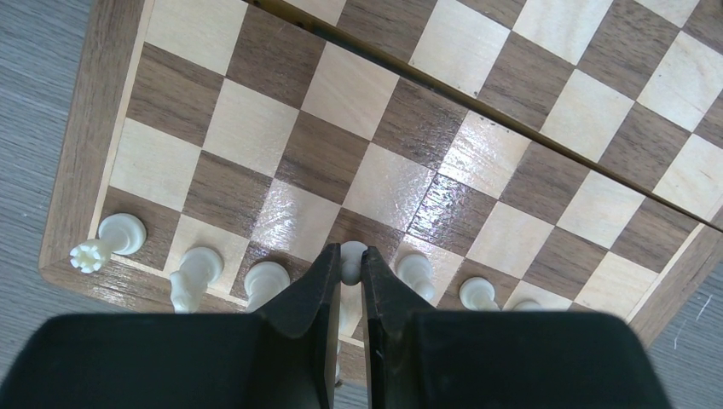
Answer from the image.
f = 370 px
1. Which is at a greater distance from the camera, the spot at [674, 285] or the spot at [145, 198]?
the spot at [674, 285]
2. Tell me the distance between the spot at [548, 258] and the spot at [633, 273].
approximately 1.7 in
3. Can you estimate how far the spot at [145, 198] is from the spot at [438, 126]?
approximately 4.9 in
